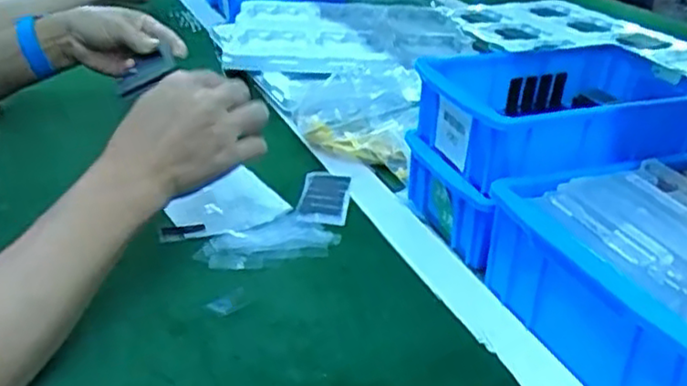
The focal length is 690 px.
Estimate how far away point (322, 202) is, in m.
0.605
